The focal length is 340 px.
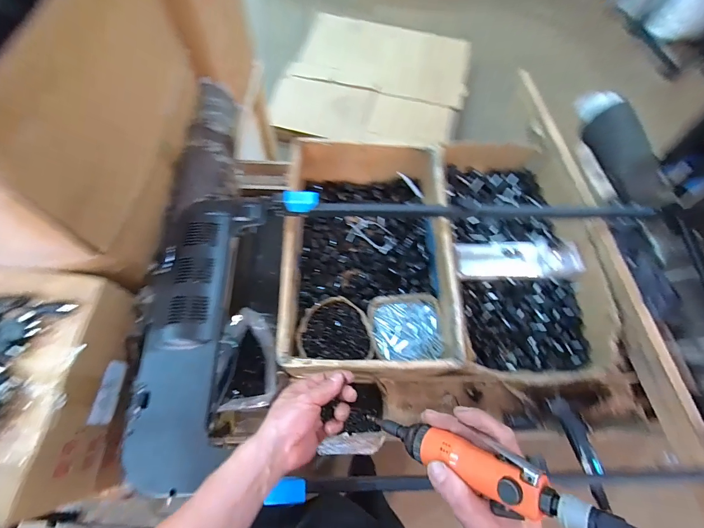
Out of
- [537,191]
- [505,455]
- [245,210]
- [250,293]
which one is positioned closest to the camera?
[505,455]

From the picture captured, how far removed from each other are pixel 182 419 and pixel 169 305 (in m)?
0.179

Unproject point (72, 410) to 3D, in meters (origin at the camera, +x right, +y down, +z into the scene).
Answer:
(-0.422, 0.222, 0.510)

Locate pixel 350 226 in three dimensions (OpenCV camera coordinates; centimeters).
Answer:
(-0.4, -9.8, 87.4)

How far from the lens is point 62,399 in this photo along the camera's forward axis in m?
0.491

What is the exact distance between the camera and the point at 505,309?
0.811 m

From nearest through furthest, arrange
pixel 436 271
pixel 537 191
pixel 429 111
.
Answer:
pixel 436 271 → pixel 537 191 → pixel 429 111

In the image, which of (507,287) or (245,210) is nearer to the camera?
(245,210)

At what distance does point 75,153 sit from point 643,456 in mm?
1277

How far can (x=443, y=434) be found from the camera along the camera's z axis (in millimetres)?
348

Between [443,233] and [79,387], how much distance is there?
69.3 centimetres

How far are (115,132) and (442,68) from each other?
190.7 cm

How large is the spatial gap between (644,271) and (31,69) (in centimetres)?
104.4

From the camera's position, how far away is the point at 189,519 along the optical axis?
0.343 metres

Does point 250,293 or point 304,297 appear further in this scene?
point 250,293

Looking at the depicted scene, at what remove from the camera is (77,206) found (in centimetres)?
48.1

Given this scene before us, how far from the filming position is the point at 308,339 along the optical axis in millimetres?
724

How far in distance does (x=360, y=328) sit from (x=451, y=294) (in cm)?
20.5

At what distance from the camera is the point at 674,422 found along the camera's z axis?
65.7 centimetres

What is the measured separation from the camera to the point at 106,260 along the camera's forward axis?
558 millimetres

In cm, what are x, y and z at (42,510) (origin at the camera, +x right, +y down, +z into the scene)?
(-44.2, 35.2, 48.2)

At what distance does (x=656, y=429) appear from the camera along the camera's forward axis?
76.7 cm

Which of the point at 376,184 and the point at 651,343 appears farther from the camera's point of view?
the point at 376,184
